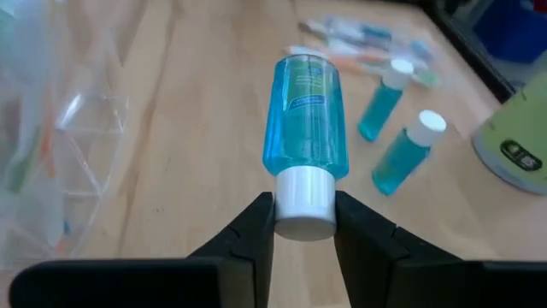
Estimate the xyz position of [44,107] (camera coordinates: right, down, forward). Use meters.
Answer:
(-0.228, -0.047, 0.269)

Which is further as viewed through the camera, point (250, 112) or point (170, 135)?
point (250, 112)

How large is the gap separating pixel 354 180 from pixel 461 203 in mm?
117

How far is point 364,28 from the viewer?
0.470 metres

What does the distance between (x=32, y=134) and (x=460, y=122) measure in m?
0.488

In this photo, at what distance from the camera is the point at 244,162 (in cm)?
26.9

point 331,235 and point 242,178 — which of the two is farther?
point 242,178

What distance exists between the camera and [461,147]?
33.7 centimetres

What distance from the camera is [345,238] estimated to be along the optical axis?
0.277ft

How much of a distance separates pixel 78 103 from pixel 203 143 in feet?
0.447

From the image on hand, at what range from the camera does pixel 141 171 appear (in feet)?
0.804

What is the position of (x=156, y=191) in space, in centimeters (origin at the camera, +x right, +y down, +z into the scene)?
(-10.2, 3.1, 23.6)

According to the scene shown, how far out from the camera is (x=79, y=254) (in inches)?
7.71

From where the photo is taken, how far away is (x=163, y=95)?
30.6cm

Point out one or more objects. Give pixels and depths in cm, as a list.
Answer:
- small blue bottle (304, 108): 10.8 cm
- wood table (197, 128): 28.5 cm

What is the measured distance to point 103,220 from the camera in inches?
8.38

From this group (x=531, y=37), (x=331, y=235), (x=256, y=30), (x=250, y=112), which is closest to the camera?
(x=331, y=235)

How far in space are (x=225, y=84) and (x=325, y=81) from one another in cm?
23.8
